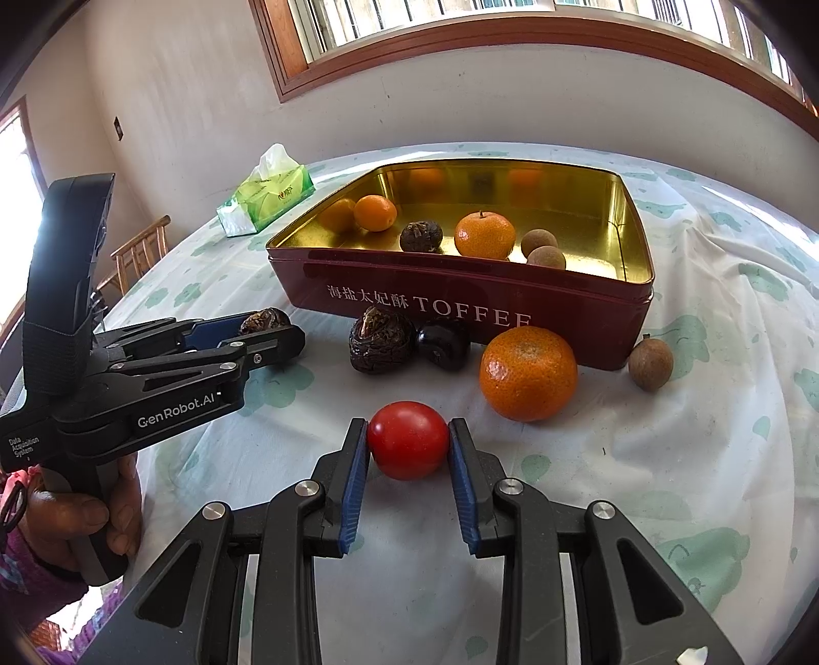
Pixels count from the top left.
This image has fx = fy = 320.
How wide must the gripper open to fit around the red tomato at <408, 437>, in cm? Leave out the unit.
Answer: 2.8
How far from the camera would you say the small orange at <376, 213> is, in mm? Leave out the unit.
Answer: 261
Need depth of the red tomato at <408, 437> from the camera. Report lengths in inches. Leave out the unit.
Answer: 4.1
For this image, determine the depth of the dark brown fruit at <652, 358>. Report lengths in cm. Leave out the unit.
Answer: 10.9
